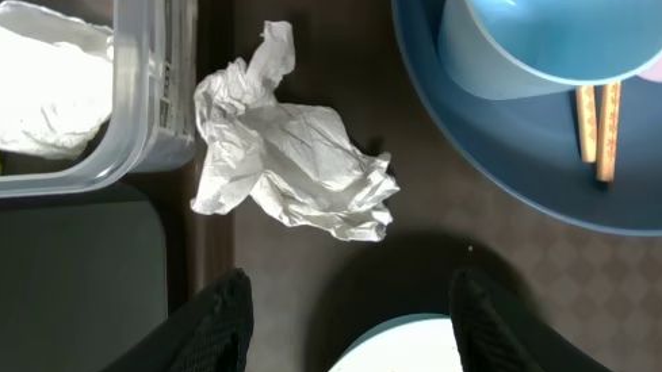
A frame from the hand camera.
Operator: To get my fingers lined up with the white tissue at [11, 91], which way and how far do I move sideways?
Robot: 142 mm to the left.
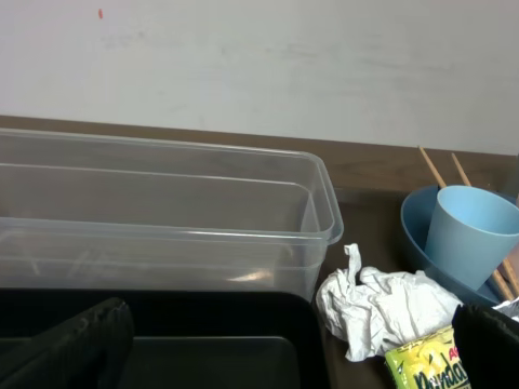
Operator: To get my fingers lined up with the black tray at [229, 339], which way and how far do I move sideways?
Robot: 48 mm to the left.
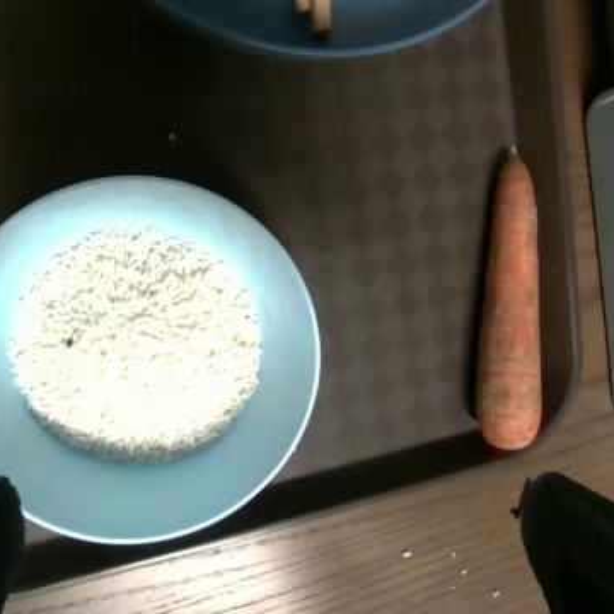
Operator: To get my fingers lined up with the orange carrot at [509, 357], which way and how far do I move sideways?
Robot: 103 mm to the right.
